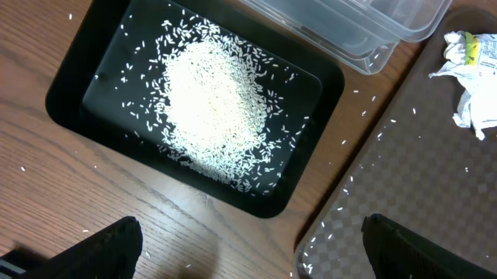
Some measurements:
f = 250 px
Question: Relative to my fingertips, how far to the side is the white tissue at (477, 77)? Use cm. Roughly is fine.
Answer: Something like 26 cm right.

Question: After a 40 cm push forward along its pointing axis, is the end effector still shy of the black tray at (85, 108)?
Answer: No

Question: Left or right of the claw is the black tray at (85, 108)?
Answer: I'd say left.

Question: Along the direction of approach, how far does the white tissue at (477, 77) lie ahead of the tips? Use cm. Roughly is fine.
Answer: 22 cm along the approach axis.

